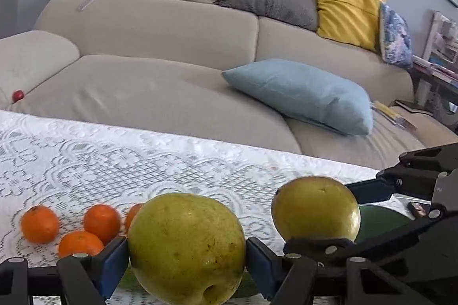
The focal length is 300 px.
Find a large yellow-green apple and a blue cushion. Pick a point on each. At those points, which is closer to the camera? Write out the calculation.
Large yellow-green apple: pixel (186, 240), depth ≈ 12.2 cm
Blue cushion: pixel (311, 94), depth ≈ 73.4 cm
Comparison: 12.2 < 73.4
Closer: large yellow-green apple
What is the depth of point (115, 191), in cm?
40.0
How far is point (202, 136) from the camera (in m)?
0.602
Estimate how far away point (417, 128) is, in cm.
100.7
